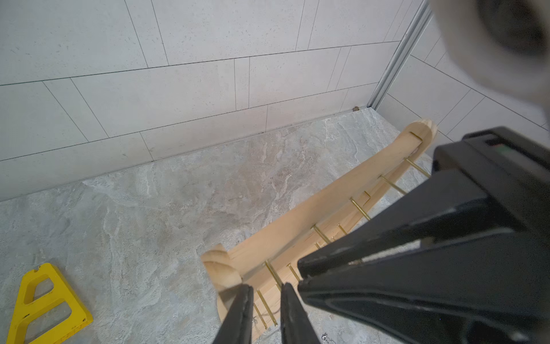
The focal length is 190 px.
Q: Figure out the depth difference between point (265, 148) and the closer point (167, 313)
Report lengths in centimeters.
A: It's 22.6 cm farther away.
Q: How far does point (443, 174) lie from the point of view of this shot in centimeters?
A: 8.7 cm or so.
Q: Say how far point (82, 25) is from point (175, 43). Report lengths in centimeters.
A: Best guess: 12.6 cm.
